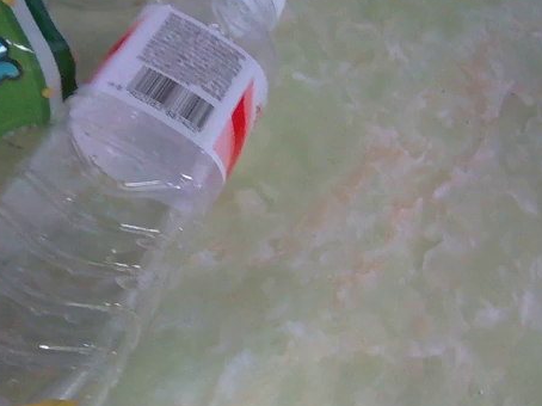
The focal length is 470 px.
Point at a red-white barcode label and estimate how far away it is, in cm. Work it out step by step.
Position in the image: (177, 71)
Edges: (124, 39), (252, 125)
Size in pixels = sqrt((252 - 124)^2 + (125 - 39)^2) = 154 px
True size ≈ 5.5 cm
Distance = focal length * true size / size in pixels = 470 * 5.5 / 154 = 16.8 cm
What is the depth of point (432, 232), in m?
0.277
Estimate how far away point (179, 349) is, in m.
0.200
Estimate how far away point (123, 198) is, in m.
0.149
